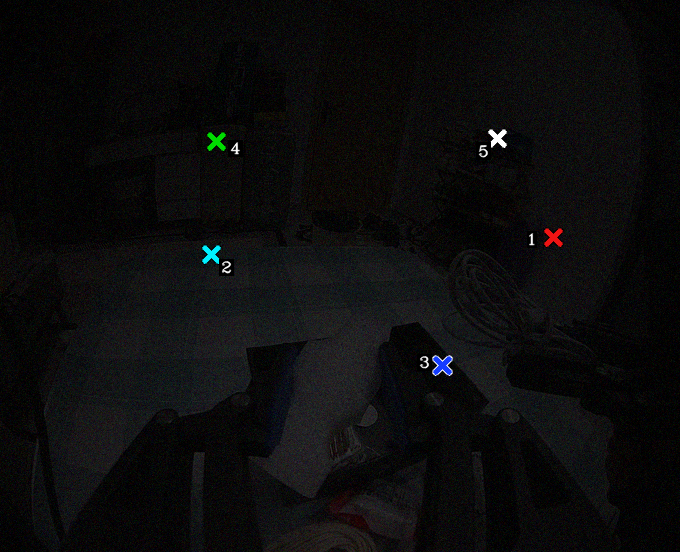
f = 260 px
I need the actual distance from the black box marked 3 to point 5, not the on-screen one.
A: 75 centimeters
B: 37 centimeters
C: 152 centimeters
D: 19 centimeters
C
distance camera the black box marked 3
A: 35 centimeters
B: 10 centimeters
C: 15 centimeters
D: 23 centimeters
D
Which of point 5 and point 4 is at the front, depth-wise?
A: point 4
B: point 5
B
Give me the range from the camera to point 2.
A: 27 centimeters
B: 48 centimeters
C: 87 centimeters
B
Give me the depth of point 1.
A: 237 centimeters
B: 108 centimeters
B
